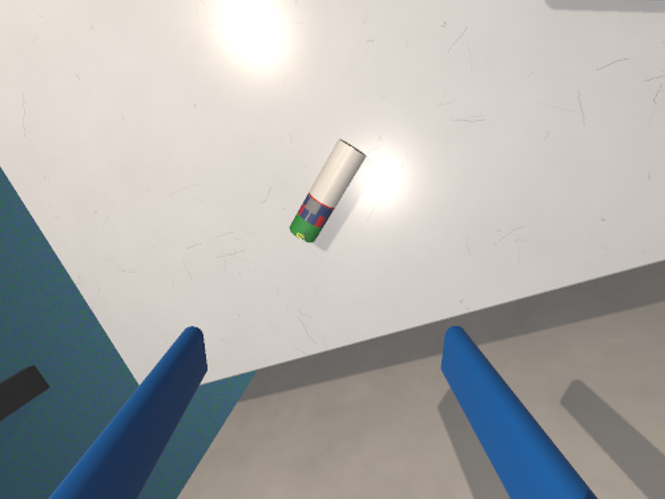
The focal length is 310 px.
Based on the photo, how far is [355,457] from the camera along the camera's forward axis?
286 mm

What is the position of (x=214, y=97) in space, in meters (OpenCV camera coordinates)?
(-0.083, -0.107, 0.221)

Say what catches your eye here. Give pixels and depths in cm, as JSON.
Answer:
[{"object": "battery", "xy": [326, 190], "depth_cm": 20.4}]

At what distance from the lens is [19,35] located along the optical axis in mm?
234

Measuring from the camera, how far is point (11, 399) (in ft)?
4.978

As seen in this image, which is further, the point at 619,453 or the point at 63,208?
the point at 63,208

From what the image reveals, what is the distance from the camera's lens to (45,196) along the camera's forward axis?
0.272 m

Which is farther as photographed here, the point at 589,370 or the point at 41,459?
the point at 41,459

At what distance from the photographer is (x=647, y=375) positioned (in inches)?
9.74

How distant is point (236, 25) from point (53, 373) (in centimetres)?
215.9

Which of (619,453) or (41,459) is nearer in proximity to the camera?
(619,453)

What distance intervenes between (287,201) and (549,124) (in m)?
0.173

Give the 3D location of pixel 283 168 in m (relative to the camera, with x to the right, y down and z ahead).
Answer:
(-0.035, -0.059, 0.226)

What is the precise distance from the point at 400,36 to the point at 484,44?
0.048 meters

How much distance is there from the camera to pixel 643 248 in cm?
19.9

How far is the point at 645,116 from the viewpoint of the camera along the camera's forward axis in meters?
0.179

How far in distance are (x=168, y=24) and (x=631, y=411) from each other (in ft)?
1.390

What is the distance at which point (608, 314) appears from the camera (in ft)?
1.059
